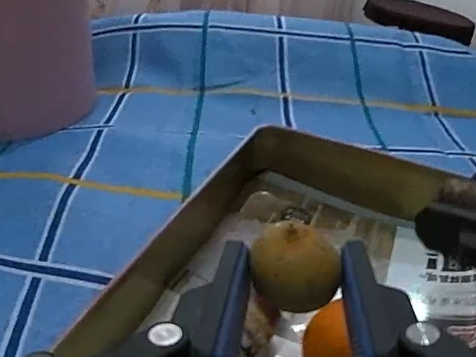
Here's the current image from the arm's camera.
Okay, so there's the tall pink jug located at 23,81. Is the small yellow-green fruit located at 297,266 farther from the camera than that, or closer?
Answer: Closer
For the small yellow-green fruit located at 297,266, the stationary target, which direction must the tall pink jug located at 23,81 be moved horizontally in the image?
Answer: Right
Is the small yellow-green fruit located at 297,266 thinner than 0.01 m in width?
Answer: No
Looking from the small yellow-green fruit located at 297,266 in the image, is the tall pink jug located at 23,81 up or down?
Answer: Up
